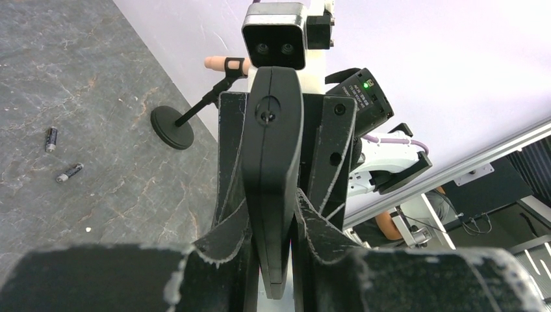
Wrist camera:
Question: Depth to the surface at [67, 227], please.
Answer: 36.3 centimeters.

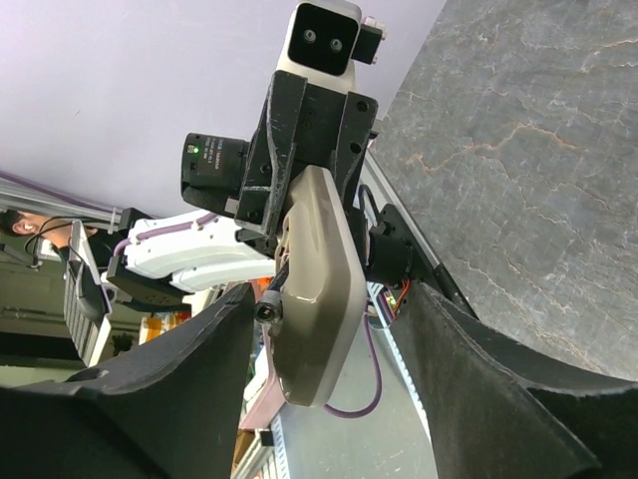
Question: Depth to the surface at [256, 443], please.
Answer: 82.1 centimeters.

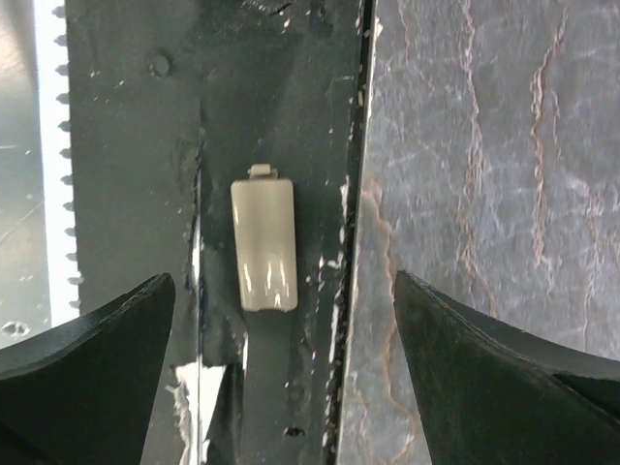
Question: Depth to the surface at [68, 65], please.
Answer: 15.8 centimeters.

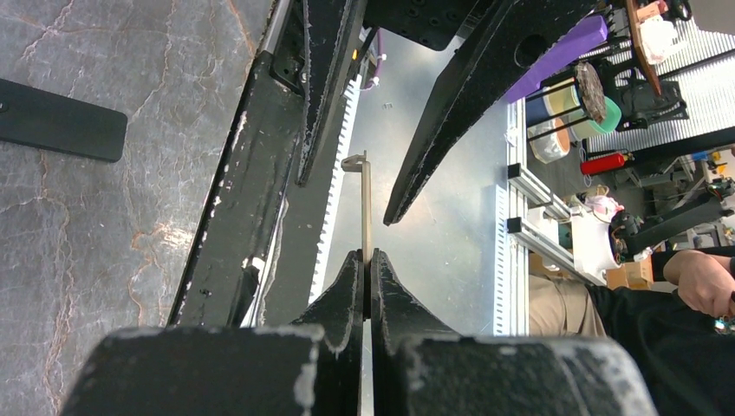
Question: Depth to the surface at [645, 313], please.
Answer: 87.7 centimeters.

